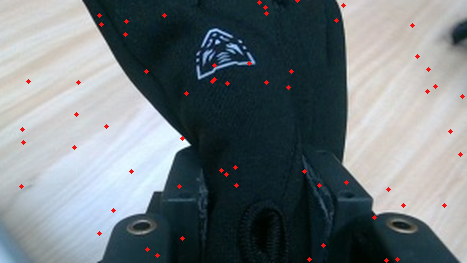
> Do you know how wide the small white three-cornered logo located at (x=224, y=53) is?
1.5 cm
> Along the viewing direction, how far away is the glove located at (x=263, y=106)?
9.5 cm
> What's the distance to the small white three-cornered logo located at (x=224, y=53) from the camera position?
9.9 cm
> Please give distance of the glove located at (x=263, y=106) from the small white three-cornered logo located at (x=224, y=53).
2.0 cm
